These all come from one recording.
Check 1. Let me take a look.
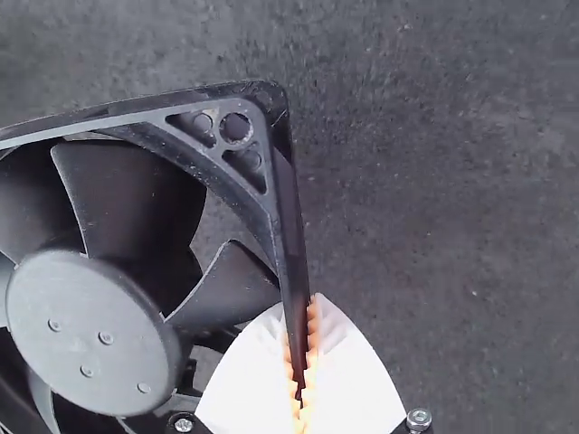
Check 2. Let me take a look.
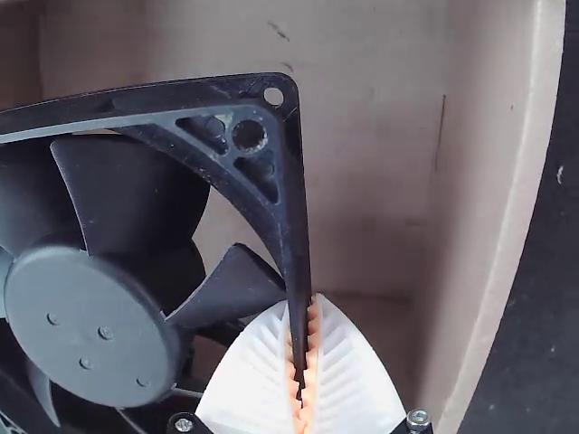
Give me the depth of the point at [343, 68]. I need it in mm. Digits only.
162

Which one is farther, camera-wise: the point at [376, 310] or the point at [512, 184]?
point at [376, 310]

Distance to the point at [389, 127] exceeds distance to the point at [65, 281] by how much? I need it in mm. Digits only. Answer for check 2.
56

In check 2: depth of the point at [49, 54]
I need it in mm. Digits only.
176

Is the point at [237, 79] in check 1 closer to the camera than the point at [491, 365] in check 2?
yes

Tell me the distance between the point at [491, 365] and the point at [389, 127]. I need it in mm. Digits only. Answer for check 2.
120

